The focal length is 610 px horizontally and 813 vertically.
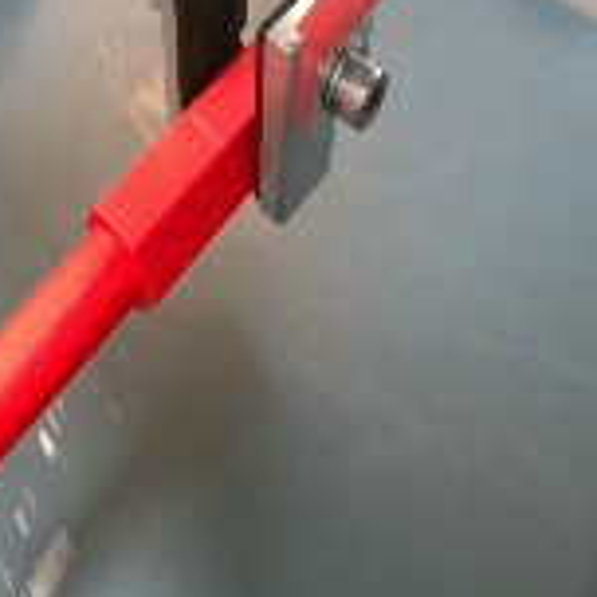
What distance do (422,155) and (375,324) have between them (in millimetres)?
59

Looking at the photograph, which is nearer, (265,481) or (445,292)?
(265,481)

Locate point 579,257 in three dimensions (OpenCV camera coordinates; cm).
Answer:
(9.2, -1.1, 21.6)

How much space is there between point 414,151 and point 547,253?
0.051 meters

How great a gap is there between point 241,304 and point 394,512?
6.4 cm

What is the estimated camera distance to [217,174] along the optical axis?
0.452 ft

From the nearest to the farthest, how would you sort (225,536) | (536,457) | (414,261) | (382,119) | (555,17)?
(225,536) → (536,457) → (414,261) → (382,119) → (555,17)

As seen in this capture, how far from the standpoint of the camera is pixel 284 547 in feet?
0.541

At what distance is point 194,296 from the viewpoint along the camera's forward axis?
193 millimetres

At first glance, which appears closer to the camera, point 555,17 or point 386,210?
point 386,210

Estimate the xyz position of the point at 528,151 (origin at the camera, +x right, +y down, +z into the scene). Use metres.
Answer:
(0.083, -0.041, 0.234)

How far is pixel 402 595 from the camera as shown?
164mm

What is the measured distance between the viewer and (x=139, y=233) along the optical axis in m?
0.127

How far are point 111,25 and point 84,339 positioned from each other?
15.0 centimetres

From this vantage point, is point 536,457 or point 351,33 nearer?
point 351,33

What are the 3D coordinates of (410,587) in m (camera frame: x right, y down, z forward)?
(0.028, 0.056, 0.165)

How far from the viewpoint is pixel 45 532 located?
158mm

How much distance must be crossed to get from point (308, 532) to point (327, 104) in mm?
87

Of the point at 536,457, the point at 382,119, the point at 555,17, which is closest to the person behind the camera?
the point at 536,457

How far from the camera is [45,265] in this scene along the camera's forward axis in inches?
7.51

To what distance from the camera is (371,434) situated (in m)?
0.181

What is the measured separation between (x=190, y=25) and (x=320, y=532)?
0.103m

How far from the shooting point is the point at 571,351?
20.1 centimetres
